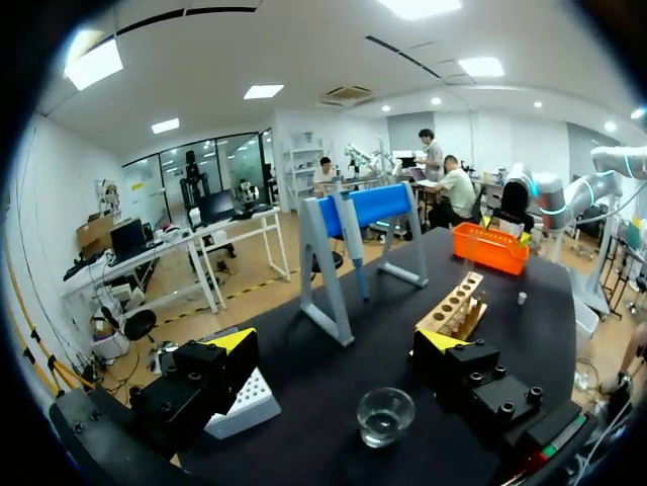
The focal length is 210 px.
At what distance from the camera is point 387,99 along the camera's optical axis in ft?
12.033

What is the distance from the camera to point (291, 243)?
312.4cm

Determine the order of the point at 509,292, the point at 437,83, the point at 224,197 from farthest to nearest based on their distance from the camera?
the point at 437,83 → the point at 224,197 → the point at 509,292

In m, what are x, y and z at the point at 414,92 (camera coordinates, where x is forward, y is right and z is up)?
(3.136, 1.587, 3.171)

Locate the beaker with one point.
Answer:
[384, 415]

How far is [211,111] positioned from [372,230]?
12.875 feet

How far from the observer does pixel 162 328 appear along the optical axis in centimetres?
145.2

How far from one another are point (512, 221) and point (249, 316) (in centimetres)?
181.6

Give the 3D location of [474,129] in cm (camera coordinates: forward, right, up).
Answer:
(372.7, 339.3, 301.4)

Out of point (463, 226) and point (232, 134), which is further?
point (232, 134)

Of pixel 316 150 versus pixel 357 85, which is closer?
pixel 357 85

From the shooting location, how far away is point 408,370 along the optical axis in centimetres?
32.2

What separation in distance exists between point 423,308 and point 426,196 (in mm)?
2975

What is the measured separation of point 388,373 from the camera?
12.75 inches

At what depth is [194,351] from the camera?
6.5 centimetres

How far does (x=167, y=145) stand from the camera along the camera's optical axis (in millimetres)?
3592

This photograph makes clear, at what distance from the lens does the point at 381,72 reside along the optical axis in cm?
245.1

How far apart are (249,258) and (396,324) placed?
104.70 inches
